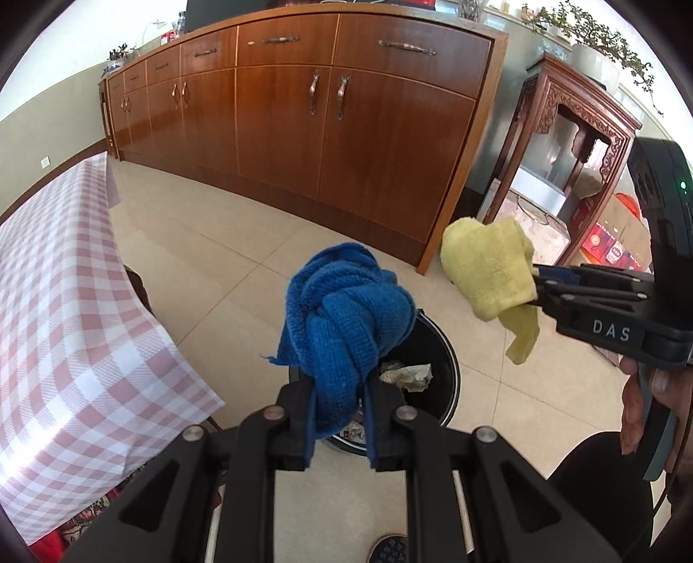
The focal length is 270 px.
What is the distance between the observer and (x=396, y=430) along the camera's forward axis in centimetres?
7.2

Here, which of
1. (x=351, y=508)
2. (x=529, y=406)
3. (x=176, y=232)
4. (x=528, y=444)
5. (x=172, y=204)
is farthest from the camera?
(x=172, y=204)

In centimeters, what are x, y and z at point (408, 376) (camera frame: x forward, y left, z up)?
(41.4, -11.5, -13.5)

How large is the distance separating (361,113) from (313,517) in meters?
0.940

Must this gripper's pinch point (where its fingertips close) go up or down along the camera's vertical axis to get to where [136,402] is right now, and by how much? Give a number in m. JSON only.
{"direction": "down", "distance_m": 0.024}

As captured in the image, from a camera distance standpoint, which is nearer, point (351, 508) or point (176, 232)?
point (351, 508)

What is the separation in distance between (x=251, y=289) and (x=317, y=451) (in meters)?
0.461

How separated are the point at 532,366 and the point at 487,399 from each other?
0.767ft

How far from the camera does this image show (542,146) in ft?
2.259

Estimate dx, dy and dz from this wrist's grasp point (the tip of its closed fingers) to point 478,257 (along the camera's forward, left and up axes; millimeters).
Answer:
(17, -87, 58)

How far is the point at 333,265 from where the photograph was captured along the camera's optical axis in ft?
0.414

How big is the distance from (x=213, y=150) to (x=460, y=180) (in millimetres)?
957

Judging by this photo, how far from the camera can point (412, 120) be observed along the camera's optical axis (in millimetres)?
535

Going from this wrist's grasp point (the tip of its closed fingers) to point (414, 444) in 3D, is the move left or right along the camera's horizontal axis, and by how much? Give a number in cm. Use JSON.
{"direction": "right", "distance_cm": 2.1}

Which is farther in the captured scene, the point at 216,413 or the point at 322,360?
the point at 216,413

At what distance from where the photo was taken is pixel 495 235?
142mm

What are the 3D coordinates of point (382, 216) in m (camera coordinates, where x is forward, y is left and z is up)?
(0.781, -0.135, 0.241)

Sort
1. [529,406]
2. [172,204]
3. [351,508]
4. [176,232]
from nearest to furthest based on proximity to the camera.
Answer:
1. [351,508]
2. [529,406]
3. [176,232]
4. [172,204]

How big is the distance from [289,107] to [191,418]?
82.8 centimetres

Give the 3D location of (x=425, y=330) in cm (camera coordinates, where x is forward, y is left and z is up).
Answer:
(40.8, -14.0, -5.7)

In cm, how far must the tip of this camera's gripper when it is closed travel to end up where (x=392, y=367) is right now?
36.2

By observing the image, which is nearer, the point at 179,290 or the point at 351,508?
the point at 351,508

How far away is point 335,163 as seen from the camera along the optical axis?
727mm

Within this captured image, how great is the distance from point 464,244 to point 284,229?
0.818 meters

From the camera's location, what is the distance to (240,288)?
0.713 m

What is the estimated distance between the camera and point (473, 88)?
1.329 feet

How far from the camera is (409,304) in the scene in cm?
12.3
